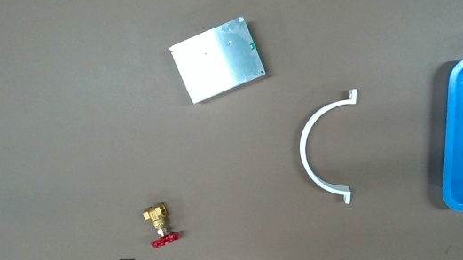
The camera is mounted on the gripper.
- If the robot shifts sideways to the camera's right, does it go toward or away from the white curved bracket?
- Toward
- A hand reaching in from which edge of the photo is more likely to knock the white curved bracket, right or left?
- Right
